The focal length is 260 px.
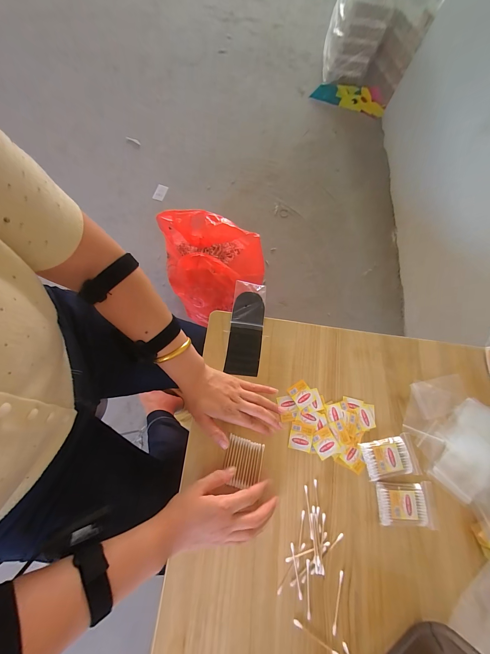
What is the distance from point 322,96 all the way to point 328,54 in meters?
0.188

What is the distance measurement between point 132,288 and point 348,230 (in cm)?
118.8

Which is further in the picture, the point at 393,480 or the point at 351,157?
the point at 351,157

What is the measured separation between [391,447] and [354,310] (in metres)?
0.810

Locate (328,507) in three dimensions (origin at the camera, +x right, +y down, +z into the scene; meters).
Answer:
(0.134, 0.288, 0.412)

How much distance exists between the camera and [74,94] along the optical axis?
122.2 centimetres

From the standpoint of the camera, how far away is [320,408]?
463 mm

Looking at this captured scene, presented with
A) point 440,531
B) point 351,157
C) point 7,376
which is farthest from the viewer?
point 351,157

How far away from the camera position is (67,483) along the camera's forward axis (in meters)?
0.404

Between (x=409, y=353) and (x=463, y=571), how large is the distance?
341mm

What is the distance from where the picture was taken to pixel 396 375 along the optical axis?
0.498m

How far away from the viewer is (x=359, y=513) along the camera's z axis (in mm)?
415

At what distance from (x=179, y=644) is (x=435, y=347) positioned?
2.051ft

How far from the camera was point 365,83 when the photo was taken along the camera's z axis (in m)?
1.497

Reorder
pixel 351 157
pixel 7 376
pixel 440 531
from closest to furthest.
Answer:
pixel 7 376 < pixel 440 531 < pixel 351 157

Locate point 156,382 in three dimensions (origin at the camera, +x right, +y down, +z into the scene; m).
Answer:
(-0.163, 0.103, 0.476)

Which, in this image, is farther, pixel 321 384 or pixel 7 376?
pixel 321 384

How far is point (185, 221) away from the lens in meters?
0.843

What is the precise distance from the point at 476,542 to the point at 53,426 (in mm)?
635

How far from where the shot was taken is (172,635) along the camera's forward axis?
0.344 meters

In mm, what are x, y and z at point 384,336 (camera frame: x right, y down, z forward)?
(281, 20, 518)

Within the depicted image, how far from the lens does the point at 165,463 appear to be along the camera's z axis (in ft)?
1.642
